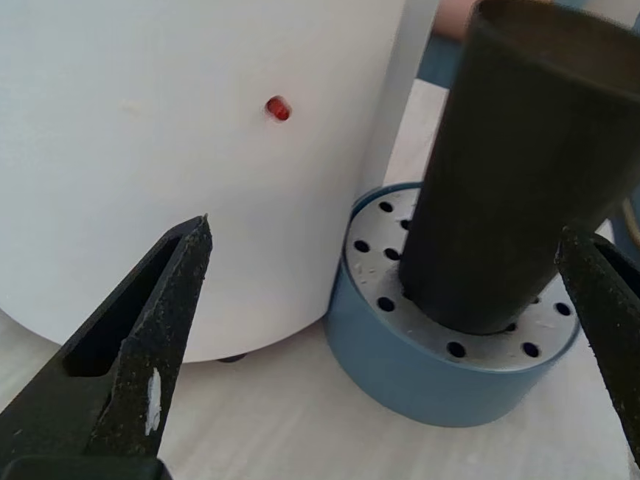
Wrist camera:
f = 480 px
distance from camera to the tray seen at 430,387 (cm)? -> I'd say 20.4cm.
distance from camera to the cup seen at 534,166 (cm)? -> I'd say 14.1cm.
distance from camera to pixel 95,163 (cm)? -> I'd say 14.0cm.
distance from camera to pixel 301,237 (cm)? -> I'd say 18.2cm.
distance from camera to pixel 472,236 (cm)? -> I'd say 16.9cm.
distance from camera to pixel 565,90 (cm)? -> I'd say 12.3cm.
